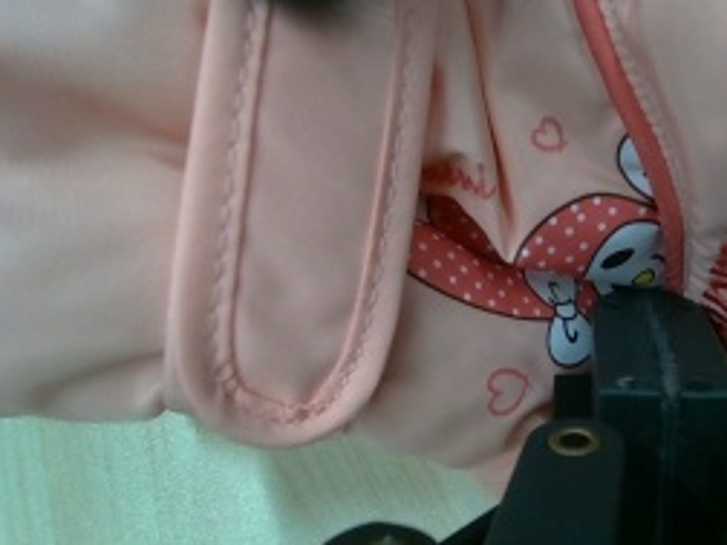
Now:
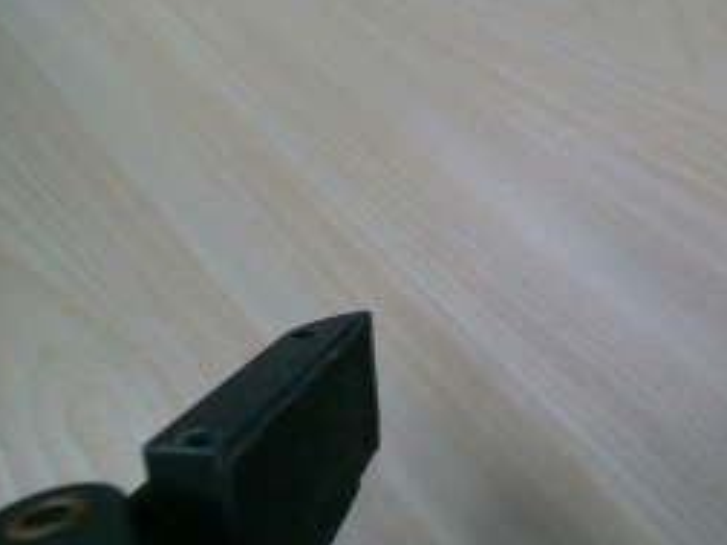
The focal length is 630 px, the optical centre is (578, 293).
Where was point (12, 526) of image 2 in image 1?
on the gripper
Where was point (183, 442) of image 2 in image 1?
on the gripper
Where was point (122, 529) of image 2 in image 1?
on the gripper
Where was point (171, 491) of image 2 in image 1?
on the gripper
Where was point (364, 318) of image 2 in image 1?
on the gripper
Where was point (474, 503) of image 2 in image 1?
out of view
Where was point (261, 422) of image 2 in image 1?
on the gripper
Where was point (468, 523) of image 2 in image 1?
out of view
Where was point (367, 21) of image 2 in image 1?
hidden
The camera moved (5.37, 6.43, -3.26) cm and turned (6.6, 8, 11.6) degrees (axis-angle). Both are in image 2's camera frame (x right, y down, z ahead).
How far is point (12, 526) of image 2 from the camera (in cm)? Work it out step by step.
In image 1: it moves with the camera, so can't triangulate
Depth ≈ 5.4 cm
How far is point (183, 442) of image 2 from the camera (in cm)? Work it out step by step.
In image 1: it moves with the camera, so can't triangulate
Depth ≈ 5.9 cm
